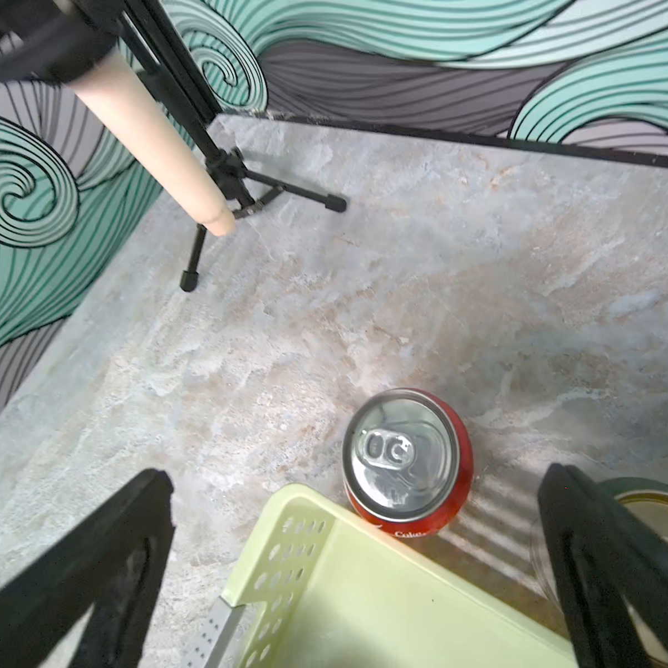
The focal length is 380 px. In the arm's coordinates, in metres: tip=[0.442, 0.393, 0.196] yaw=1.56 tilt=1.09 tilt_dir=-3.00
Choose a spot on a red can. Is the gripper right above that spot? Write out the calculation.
Red can: pixel (407, 448)
Where the gripper would land: (427, 583)
Offset right in the image ≈ 0.007 m (as if seen from straight overhead; perspective puts the point's pixel left of the landing spot)
Offset up in the image ≈ 0.045 m
Image right, in the arm's axes = (cos(yaw), sin(yaw)) = (cos(1.56), sin(1.56)) = (0.011, 1.000)
Image up, in the arm's axes = (-sin(yaw), cos(yaw)) = (-1.000, 0.011)
Move = offset right · image right + offset up · image up = 0.007 · (0.011, 1.000) + 0.045 · (-1.000, 0.011) = (-0.045, 0.007) m
Goal = tip + move = (0.442, 0.393) + (-0.045, 0.007) = (0.397, 0.400) m
Distance to move = √((-0.045)² + 0.007²) = 0.046 m
Lined up (within 0.02 m)? 0.046 ≥ 0.02, so no
